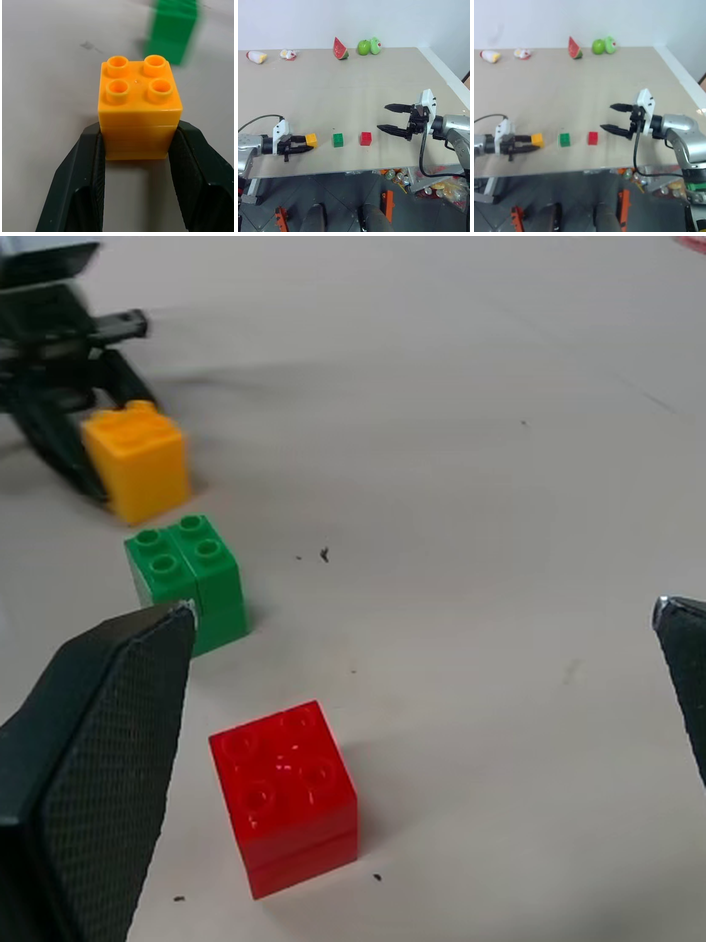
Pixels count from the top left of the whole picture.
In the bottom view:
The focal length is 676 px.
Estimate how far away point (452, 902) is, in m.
0.174
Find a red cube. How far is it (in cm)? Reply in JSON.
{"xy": [283, 793], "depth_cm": 16.1}
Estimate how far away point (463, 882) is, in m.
0.178
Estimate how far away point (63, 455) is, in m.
0.288
